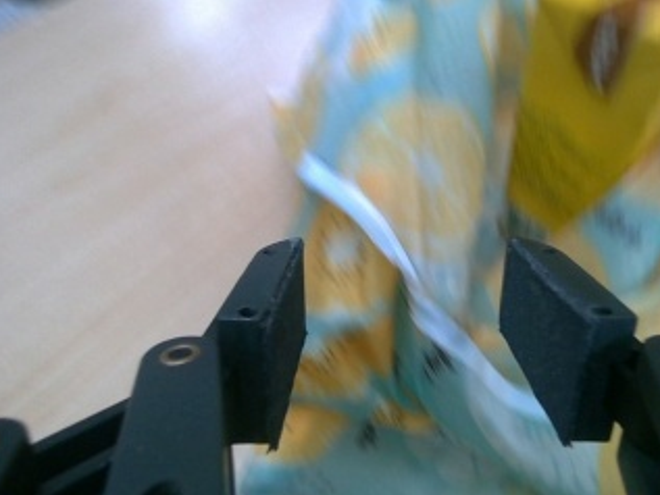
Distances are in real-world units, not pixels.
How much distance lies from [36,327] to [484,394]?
20.4 cm

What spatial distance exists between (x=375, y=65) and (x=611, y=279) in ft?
0.364

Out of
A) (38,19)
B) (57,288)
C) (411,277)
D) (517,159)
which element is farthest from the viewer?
(38,19)

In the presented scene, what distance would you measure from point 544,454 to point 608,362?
0.078m

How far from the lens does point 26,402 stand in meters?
0.199

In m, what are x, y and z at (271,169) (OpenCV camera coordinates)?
(-0.030, -0.041, 0.242)

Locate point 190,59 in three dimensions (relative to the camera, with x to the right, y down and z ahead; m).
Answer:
(-0.095, -0.130, 0.316)

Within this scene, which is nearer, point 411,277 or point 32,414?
point 411,277

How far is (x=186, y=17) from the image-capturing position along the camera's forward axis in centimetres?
34.9

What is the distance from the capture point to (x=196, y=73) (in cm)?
30.5

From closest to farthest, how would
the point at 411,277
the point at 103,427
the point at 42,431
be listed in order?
the point at 103,427 < the point at 411,277 < the point at 42,431

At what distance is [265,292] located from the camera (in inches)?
3.24

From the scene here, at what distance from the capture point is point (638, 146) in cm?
11.9

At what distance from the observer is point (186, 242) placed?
0.228 meters

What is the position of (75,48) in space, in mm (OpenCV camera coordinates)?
(-194, -153, 358)

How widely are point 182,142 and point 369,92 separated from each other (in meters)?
0.154

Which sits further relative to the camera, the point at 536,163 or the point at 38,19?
the point at 38,19

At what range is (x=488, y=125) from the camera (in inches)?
5.65

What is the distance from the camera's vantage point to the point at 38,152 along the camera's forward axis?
11.62 inches

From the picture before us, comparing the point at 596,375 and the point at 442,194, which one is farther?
the point at 442,194

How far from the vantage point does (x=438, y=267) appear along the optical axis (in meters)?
0.138

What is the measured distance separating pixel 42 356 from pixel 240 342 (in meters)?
0.182

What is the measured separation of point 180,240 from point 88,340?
0.060 meters
